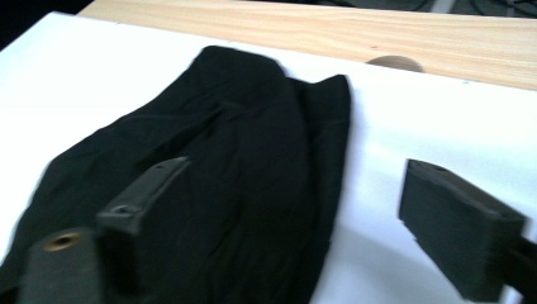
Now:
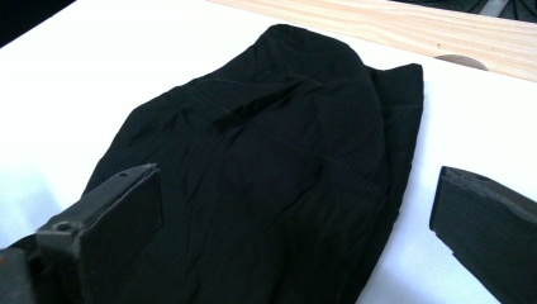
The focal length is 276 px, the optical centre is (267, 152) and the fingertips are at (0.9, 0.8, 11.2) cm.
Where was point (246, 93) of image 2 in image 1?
[169, 127]
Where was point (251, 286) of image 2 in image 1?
out of view
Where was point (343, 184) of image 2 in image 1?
[263, 223]
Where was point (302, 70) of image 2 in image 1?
[229, 94]
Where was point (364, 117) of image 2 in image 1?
[285, 141]
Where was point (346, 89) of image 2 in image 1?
[271, 110]
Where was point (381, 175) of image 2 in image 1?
[305, 205]
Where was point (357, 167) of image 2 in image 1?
[277, 201]
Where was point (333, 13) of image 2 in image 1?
[271, 25]
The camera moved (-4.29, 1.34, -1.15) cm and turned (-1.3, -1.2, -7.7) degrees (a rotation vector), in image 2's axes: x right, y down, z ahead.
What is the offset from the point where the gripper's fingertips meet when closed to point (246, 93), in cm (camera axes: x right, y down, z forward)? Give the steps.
Match in image 1: (169, 127)
Lens distortion: small
With the camera's turn undone = (169, 127) rotated by (1.3, 1.2, 7.7) degrees = (180, 108)
Parallax in x = 180 - 246 = -66 px
Pixels from centre = 180 - 267 = -87 px
Depth = (focal length × move right - pixels from centre × move ahead) / parallax = (276 × (-4.29) - (-87) × (-1.15)) / (-66) = (-1184.04 - 100.05) / (-66) = -1284.09 / (-66) = 19.5 cm
Right of the camera = (x - centre x) × depth / focal length = (246 - 267) × 19.5 / 276 = -1.5 cm
Down from the camera = (y - centre y) × depth / focal length = (93 - 152) × 19.5 / 276 = -4.2 cm
Offset = (right, down, depth) - fingertips = (-1.5, -4.2, 19.5) - (0.9, 0.8, 11.2) = (-2.4, -5.0, 8.3) cm
Between the fingers? no
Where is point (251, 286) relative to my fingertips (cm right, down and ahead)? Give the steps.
Match in image 1: out of view, so can't triangulate
Depth ≈ 13.8 cm
Right of the camera = (x - centre x) × depth / focal length = (251 - 267) × 13.8 / 276 = -0.8 cm
Down from the camera = (y - centre y) × depth / focal length = (286 - 152) × 13.8 / 276 = 6.7 cm
Offset = (right, down, depth) - fingertips = (-0.8, 6.7, 13.8) - (0.9, 0.8, 11.2) = (-1.7, 5.9, 2.6) cm
Between the fingers? no
